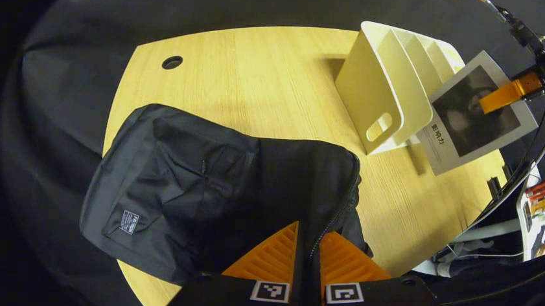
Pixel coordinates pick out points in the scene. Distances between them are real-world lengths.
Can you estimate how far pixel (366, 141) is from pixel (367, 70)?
The direct distance between pixel (367, 70) and pixel (366, 141) works out to 16.4 centimetres.
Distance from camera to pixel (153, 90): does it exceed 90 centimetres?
No
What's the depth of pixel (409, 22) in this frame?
The depth of pixel (409, 22) is 50.2 centimetres.
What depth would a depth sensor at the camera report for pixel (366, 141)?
The estimated depth of pixel (366, 141) from the camera is 38.9 centimetres.
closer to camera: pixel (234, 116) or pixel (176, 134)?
Of pixel (234, 116) and pixel (176, 134), the lower depth value goes to pixel (176, 134).
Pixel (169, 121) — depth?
The range from the camera to pixel (169, 121) is 32.2 centimetres.
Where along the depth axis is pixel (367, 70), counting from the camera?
Measured from the camera, pixel (367, 70) is 33.4 centimetres away.
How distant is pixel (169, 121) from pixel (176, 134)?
Straight-line distance, pixel (176, 134) to pixel (169, 121): 3.3 centimetres.
